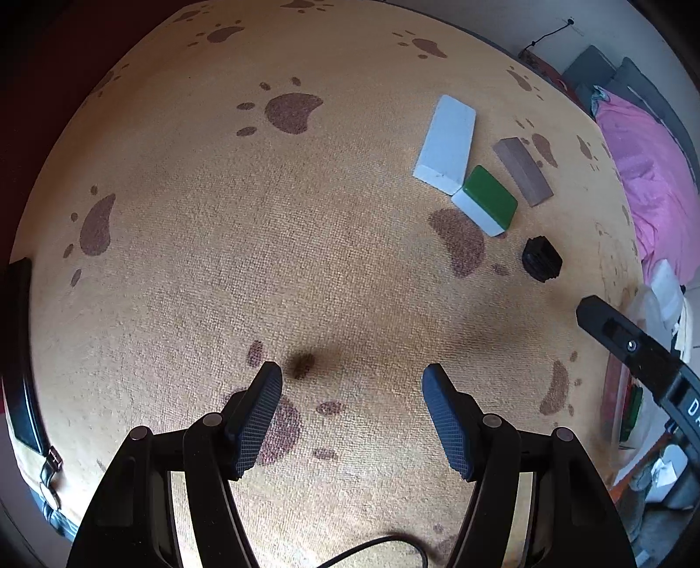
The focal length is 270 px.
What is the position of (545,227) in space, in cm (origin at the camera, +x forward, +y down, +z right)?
(17.6, -5.8, 16.1)

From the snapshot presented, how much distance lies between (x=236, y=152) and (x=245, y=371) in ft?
0.42

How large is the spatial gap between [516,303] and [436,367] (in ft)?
0.31

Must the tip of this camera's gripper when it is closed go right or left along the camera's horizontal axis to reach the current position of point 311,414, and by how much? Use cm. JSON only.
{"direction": "left", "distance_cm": 2.0}

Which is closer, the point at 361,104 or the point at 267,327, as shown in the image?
the point at 267,327

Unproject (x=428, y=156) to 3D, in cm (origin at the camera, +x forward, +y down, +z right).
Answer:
(14.5, -8.7, 4.8)

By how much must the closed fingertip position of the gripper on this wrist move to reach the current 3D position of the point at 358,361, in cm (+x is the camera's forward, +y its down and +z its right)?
(0.6, -0.1, 0.4)

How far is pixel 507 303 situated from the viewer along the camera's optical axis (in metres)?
0.16

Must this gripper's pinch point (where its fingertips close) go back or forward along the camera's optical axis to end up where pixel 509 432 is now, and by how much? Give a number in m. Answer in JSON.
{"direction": "back", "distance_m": 0.065}

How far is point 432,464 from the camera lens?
0.445ft

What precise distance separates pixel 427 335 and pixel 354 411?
0.188 feet

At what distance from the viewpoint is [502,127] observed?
7.27 inches

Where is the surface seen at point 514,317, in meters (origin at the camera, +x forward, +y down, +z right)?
(0.158, 0.014, 0.111)

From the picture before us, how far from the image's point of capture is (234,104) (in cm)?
14.3

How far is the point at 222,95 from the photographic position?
143 millimetres

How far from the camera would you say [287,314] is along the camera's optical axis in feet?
0.44

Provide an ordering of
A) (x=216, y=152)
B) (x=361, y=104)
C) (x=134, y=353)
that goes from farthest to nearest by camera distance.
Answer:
(x=361, y=104) > (x=216, y=152) > (x=134, y=353)

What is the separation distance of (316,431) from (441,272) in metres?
0.11

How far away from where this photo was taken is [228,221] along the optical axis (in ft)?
0.44

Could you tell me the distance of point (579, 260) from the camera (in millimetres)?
182

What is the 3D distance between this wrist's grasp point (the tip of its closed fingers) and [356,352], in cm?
0.9

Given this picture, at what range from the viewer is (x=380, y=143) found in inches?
6.16

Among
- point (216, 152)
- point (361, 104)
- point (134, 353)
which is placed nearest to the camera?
point (134, 353)

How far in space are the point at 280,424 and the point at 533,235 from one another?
0.712 ft

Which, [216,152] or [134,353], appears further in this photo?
[216,152]
